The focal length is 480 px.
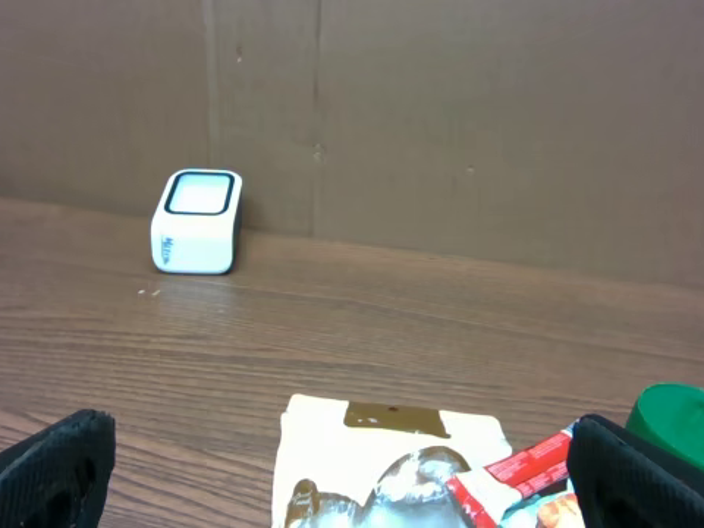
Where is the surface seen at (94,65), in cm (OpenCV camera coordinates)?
(-34.3, -26.5, 62.2)

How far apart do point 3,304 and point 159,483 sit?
0.961ft

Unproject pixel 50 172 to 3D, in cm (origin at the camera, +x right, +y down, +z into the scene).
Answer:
(-45.7, -13.9, 70.7)

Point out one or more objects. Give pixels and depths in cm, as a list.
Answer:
- pouch [390, 439]: 29.6 cm
- brown wall [467, 119]: 55.1 cm
- scanner [197, 222]: 51.9 cm

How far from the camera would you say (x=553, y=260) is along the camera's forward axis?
0.598 meters

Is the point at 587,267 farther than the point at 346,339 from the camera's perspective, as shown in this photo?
Yes

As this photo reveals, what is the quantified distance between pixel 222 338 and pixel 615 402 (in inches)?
13.21

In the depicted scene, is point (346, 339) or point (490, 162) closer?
point (346, 339)

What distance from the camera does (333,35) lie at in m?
0.543

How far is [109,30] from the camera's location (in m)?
0.597

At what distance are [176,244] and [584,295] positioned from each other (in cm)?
46.4

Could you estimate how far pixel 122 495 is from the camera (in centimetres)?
28.1

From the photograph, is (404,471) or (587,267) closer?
(404,471)

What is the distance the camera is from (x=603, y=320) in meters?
0.500

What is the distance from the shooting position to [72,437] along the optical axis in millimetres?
81

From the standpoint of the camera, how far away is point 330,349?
0.425 meters

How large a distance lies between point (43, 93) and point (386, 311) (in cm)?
57.7

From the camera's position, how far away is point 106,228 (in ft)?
2.109
